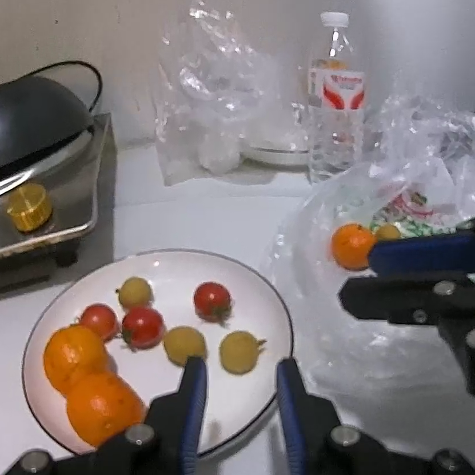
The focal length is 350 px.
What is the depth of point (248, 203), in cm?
40.8
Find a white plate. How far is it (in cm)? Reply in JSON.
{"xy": [235, 403], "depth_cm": 19.5}
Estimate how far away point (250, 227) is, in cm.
36.5
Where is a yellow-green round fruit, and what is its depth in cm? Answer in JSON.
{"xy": [184, 342], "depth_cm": 21.2}
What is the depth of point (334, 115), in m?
0.35
